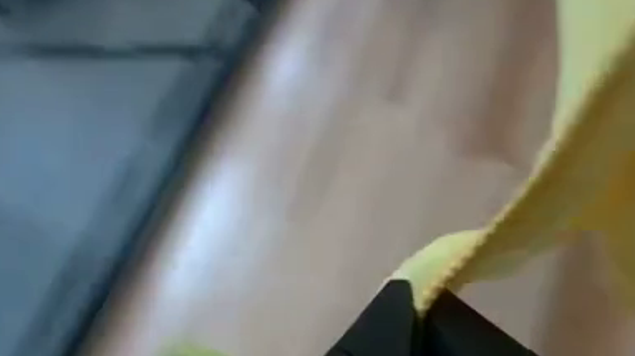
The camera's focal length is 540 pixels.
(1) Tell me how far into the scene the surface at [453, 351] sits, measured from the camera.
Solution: Roughly 7.3 cm.
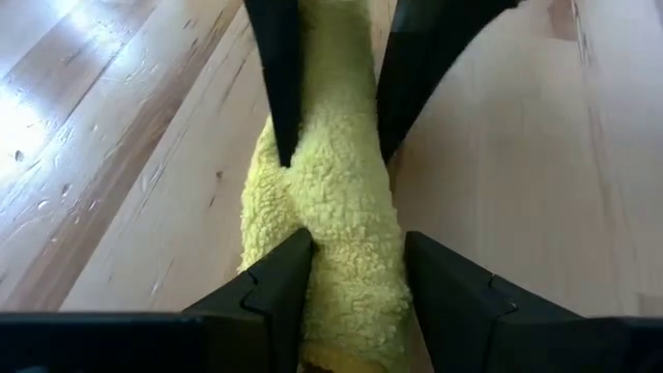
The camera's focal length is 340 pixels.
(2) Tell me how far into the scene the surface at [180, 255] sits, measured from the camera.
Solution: Roughly 10.5 cm.
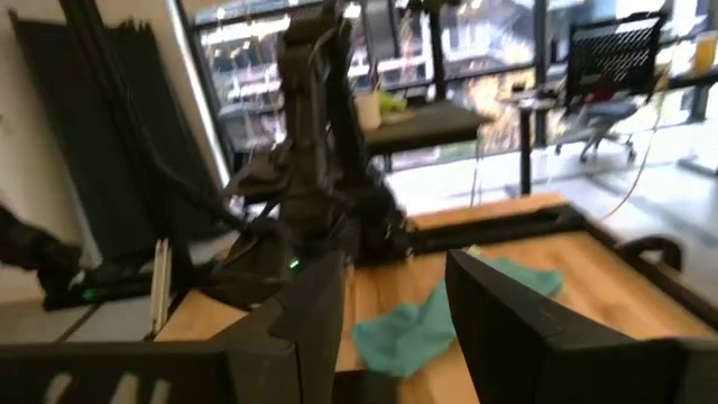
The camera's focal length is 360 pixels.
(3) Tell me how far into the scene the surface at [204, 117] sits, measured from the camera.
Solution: Roughly 336.2 cm.
